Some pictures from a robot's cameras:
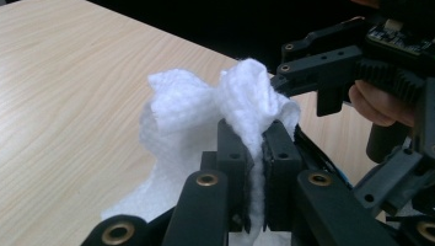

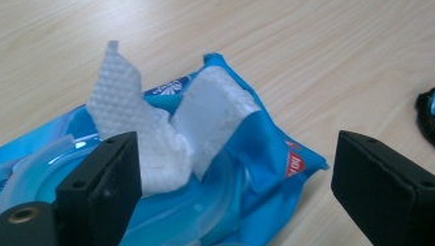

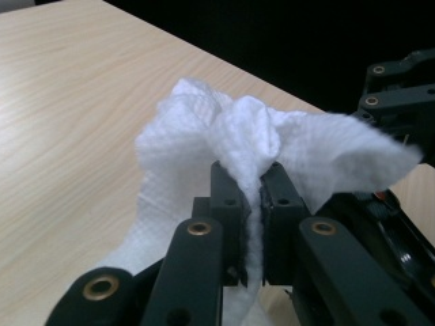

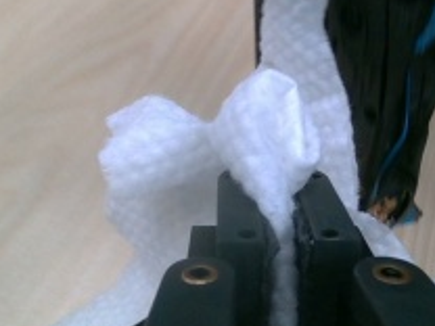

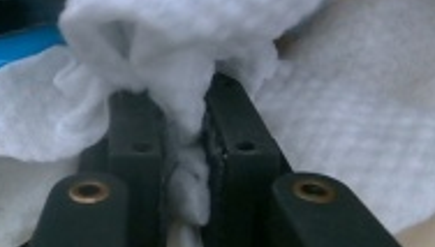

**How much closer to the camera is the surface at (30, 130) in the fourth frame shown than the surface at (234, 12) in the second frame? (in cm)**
7.3 centimetres

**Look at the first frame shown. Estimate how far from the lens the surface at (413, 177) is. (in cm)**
10.2 centimetres

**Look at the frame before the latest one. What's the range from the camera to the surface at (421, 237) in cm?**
22.2 centimetres

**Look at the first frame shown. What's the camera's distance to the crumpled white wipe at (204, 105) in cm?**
10.9 centimetres

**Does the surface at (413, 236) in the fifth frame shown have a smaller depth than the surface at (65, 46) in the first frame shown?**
yes

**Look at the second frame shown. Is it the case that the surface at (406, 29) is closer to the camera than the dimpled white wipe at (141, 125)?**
no

